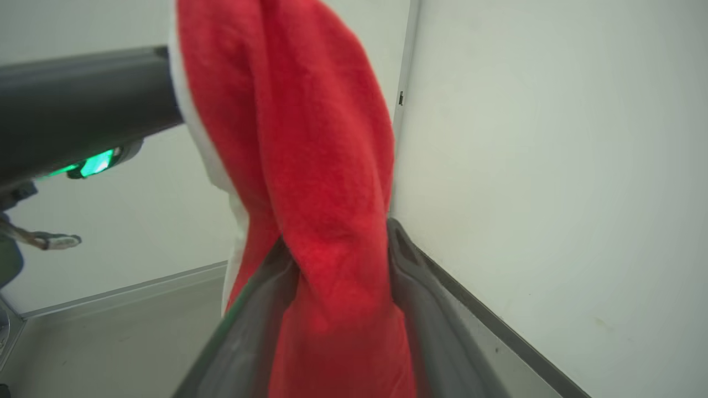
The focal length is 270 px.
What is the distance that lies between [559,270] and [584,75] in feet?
1.161

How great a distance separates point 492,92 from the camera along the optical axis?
23.22 inches

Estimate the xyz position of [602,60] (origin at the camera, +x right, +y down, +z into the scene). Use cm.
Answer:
(39.2, -25.3, 41.0)

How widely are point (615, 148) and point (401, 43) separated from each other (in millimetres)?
516

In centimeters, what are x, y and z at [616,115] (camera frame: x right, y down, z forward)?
(41.2, -16.6, 41.0)

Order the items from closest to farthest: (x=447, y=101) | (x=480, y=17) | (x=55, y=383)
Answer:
(x=55, y=383)
(x=480, y=17)
(x=447, y=101)

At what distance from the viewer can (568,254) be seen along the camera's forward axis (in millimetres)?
514

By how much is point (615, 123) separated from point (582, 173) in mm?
91

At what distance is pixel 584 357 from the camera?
0.516m

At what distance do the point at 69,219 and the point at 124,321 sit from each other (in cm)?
24.4

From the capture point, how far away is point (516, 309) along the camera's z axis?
63.3 cm

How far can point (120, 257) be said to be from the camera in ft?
1.957

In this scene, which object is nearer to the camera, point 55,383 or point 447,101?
point 55,383

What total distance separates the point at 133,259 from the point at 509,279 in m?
0.869

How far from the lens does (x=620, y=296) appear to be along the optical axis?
1.468ft

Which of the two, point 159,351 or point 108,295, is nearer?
point 159,351

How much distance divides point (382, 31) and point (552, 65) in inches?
14.92

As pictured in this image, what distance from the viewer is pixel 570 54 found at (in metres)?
0.447

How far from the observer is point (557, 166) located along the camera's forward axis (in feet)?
1.649

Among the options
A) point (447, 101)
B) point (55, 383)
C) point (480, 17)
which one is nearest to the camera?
point (55, 383)

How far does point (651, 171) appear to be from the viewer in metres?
0.385

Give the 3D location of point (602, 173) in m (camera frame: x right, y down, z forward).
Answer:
(0.416, -0.079, 0.443)

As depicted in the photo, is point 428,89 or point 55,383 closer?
point 55,383
